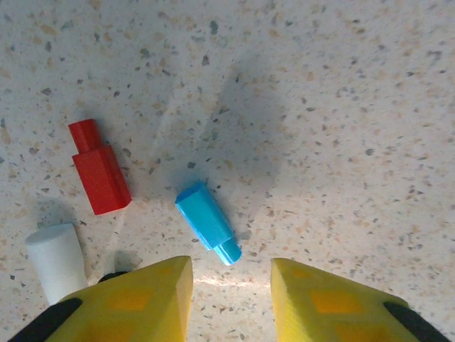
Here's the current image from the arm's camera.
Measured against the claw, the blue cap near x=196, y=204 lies left.
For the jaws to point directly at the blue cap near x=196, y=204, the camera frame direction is up.
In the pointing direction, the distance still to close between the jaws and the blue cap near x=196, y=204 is 2.0 cm.
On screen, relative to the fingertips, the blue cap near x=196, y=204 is higher.
